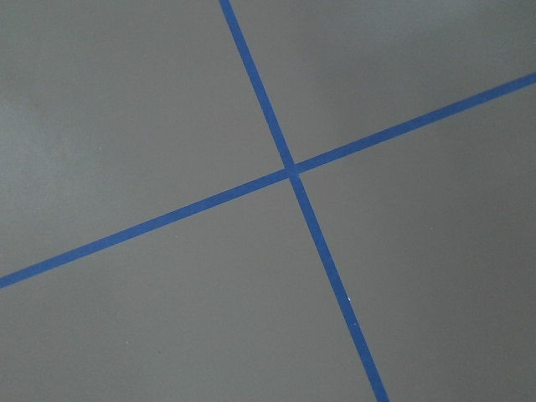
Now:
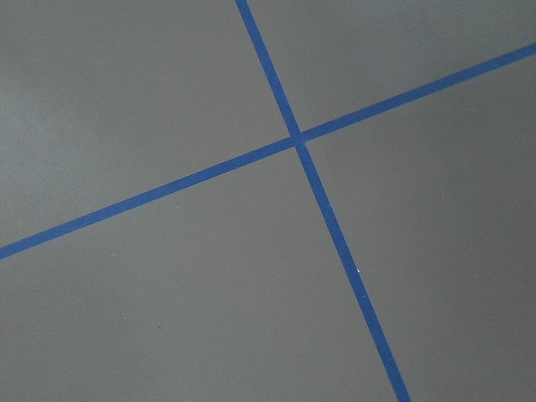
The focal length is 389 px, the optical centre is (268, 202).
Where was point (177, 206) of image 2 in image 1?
[177, 235]
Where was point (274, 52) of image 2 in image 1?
[269, 86]
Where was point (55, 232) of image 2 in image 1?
[61, 259]
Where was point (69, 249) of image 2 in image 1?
[73, 276]
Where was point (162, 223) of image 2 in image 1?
[162, 251]
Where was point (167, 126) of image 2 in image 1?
[166, 158]
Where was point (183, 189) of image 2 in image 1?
[182, 219]
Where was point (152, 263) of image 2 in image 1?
[153, 290]
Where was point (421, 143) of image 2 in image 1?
[411, 175]
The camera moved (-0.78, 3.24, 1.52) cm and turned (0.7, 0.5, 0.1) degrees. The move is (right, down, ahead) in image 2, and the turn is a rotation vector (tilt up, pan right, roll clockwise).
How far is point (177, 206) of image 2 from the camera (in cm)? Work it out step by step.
Match in image 1: (177, 235)
Lens distortion: small
Corrected for the turn = (177, 235) rotated by (-0.7, -0.5, -0.1) degrees = (173, 240)
Shift in y = 240 - 206 = 34 px
Pixels from centre = 240 - 202 = 38 px
Depth = (focal length × move down - pixels from centre × move ahead) / shift = (389 × 3.24 - 38 × 1.52) / 34 = (1260.36 - 57.76) / 34 = 1202.6 / 34 = 35.4 cm
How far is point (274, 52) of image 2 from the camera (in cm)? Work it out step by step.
Match in image 1: (269, 86)
Lens distortion: small
Corrected for the turn = (269, 86) rotated by (-0.7, -0.5, -0.1) degrees = (265, 91)
Shift in y = 91 - 52 = 39 px
Pixels from centre = 91 - 202 = -111 px
Depth = (focal length × move down - pixels from centre × move ahead) / shift = (389 × 3.24 - (-111) × 1.52) / 39 = (1260.36 - (-168.72)) / 39 = 1429.08 / 39 = 36.6 cm
